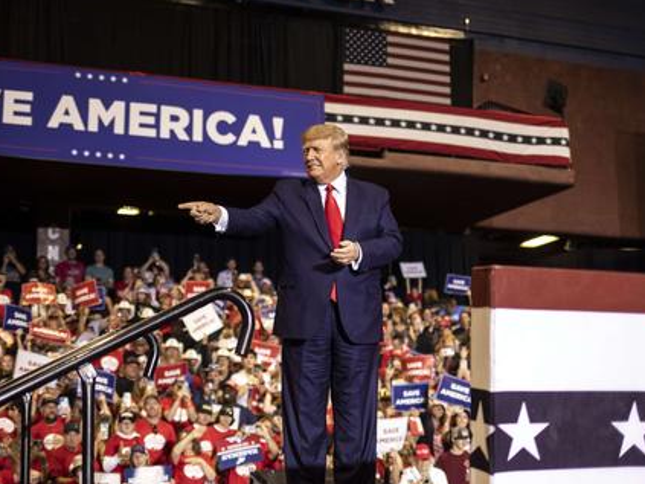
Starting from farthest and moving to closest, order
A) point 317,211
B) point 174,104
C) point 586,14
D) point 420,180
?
point 586,14 → point 420,180 → point 174,104 → point 317,211

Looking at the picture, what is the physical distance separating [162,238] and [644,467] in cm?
935

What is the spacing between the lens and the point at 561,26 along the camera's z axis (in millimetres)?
12191

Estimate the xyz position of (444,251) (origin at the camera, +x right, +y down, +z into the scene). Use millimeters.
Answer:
(1595, 120, 12153)

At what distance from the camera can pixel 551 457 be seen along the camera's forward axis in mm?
1725

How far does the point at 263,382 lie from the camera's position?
7.39 meters

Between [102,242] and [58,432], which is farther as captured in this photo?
[102,242]

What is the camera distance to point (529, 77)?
12.0m

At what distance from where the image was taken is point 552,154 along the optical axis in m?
9.86

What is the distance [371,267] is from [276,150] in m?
5.59

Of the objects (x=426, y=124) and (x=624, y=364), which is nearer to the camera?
(x=624, y=364)

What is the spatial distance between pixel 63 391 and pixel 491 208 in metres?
5.96

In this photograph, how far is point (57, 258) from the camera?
10064mm

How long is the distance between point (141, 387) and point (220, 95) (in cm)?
272

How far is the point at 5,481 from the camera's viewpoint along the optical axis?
18.7ft

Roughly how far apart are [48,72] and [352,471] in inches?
234

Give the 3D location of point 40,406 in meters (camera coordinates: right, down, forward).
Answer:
(-1.92, 1.12, 6.45)

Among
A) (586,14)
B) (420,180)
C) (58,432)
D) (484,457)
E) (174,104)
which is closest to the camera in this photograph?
(484,457)

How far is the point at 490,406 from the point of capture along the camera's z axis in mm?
1704

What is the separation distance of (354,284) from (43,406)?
4.26 meters

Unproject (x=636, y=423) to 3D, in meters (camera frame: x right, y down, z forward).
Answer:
(0.61, 0.35, 1.80)

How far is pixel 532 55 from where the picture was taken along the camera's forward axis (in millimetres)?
12058

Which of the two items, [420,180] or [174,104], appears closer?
[174,104]
